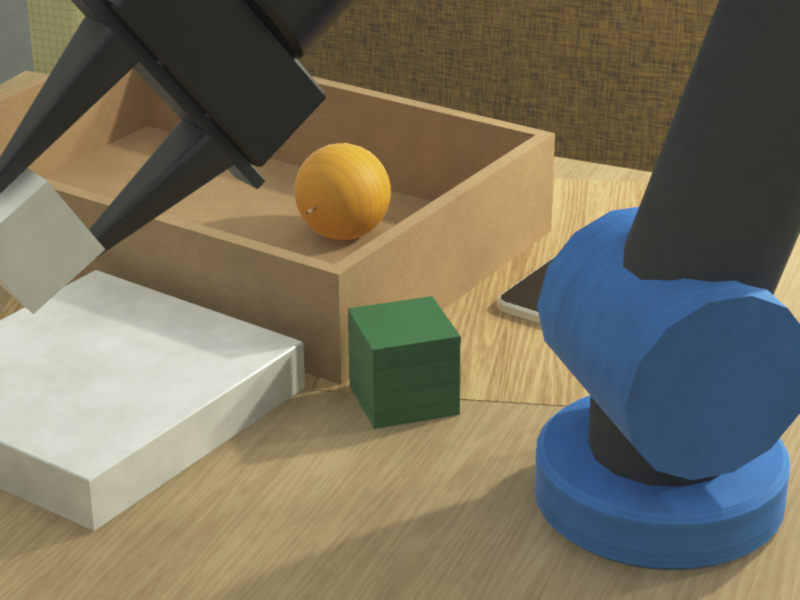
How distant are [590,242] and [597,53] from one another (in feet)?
2.352

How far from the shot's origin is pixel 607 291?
0.889 meters

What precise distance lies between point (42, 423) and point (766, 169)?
41.5 centimetres

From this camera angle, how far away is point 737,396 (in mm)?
874

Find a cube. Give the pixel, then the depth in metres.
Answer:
(40, 241), 0.756 metres

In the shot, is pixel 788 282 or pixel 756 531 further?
pixel 788 282

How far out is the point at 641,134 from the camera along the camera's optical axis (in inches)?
63.90

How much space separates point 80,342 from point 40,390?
58 mm

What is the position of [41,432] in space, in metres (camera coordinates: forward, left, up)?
(0.964, 0.196, -0.072)

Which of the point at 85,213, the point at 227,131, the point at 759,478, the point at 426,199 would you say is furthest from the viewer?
the point at 426,199

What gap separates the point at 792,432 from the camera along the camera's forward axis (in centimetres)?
102.3

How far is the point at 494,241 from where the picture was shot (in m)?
1.194

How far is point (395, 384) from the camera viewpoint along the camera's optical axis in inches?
40.07

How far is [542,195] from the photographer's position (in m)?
1.238

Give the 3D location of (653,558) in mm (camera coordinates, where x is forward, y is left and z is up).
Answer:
(899, -129, -131)

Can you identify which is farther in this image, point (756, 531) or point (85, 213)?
point (85, 213)

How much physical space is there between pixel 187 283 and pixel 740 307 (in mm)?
398

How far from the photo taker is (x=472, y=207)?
1.156 m
